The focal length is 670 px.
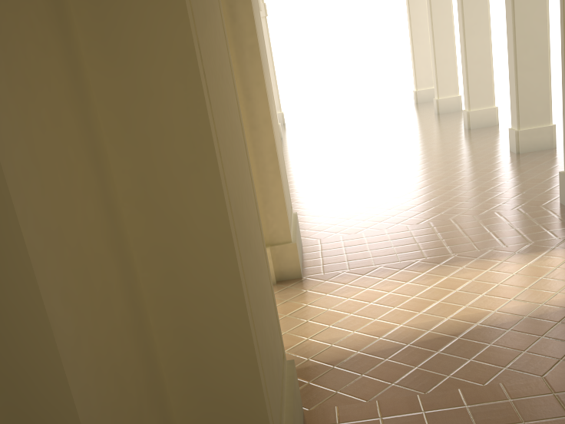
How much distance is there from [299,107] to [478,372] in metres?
25.7

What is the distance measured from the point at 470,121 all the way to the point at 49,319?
15308mm

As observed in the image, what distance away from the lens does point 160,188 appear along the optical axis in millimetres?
2950

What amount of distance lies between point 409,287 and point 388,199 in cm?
404

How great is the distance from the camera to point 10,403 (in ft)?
6.90

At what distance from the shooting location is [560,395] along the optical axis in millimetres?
4402

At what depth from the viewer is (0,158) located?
1.93m

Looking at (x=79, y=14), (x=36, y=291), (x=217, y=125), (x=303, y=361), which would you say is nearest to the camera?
(x=36, y=291)

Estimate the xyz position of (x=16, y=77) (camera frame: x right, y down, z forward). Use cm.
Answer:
(-81, -40, 214)

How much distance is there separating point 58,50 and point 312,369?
11.7 ft

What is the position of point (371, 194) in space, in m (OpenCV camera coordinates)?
(1.49, -0.28, 11.24)

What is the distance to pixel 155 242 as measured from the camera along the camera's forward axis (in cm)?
301

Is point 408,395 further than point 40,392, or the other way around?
point 408,395

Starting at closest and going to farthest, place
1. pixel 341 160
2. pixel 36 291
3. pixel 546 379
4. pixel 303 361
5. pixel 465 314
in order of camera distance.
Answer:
pixel 36 291, pixel 546 379, pixel 303 361, pixel 465 314, pixel 341 160

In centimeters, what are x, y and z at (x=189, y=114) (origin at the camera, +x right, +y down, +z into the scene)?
(-39, -40, 288)

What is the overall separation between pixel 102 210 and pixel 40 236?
24.8 inches

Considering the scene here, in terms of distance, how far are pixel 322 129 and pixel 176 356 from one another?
18.2 m

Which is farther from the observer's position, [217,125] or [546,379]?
[546,379]

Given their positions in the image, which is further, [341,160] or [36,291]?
[341,160]

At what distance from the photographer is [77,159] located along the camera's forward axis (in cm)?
254

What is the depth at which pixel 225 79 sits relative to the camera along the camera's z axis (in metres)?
3.69

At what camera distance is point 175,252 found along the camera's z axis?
3016mm

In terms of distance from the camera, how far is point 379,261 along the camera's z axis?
7811 millimetres
